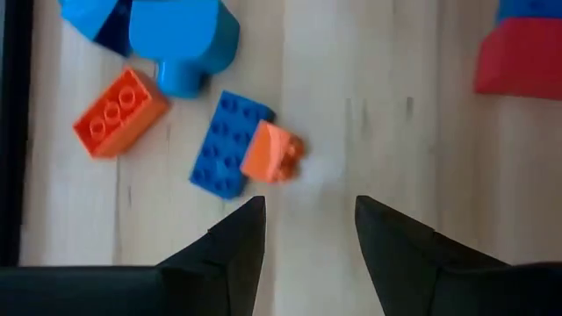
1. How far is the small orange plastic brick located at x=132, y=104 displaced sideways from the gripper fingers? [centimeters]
left 11 centimeters
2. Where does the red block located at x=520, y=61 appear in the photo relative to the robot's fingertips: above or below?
above
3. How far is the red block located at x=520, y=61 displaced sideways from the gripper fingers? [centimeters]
right 10 centimeters
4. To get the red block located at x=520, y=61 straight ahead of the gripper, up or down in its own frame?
up
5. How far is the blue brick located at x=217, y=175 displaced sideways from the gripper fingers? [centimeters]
left 5 centimeters
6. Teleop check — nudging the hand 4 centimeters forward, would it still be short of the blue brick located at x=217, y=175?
yes
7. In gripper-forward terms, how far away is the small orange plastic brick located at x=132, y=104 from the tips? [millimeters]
99 millimeters
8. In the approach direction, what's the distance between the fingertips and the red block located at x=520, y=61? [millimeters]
46 millimeters
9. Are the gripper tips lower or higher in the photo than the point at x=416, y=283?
higher
